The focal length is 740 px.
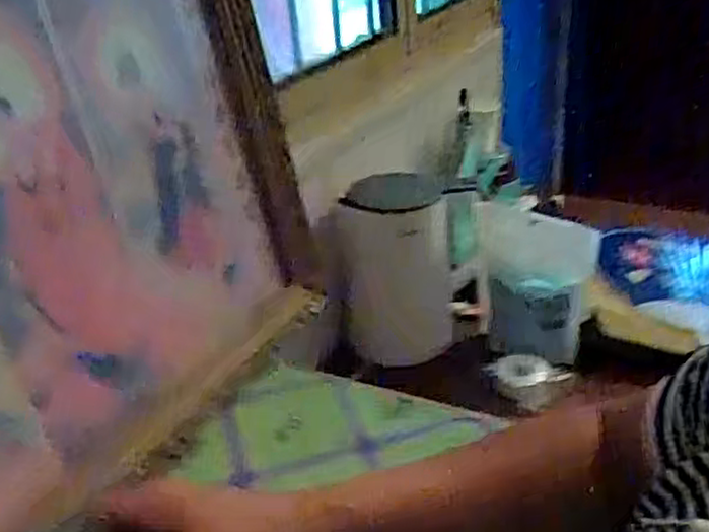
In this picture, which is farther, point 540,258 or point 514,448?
point 540,258

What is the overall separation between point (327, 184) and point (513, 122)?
0.830 m

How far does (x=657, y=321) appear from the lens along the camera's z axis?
981mm

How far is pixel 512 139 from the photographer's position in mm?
1698

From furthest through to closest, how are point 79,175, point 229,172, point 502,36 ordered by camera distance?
point 502,36 → point 229,172 → point 79,175

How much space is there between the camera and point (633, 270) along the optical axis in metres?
1.091

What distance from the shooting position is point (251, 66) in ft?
2.551

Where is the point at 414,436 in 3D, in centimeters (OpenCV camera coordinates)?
(5.2, 14.8, 64.6)

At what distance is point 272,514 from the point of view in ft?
1.181

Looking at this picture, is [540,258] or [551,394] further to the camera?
[540,258]

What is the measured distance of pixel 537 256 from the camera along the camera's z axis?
1.078 metres

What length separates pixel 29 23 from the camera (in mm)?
544

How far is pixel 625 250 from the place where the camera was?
1121 mm

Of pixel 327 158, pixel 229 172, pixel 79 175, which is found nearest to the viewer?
pixel 79 175

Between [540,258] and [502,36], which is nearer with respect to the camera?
[540,258]

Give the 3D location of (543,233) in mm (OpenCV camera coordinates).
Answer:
(266, -47, 1034)

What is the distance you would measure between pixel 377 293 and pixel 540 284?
22.0cm

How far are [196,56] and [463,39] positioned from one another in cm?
75.2

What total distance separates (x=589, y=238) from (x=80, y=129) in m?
0.714

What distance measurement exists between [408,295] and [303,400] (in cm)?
37.9

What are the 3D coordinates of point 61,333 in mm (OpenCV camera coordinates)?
(-219, 51, 570)

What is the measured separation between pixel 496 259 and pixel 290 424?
49.8cm

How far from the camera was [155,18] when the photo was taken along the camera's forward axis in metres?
0.680
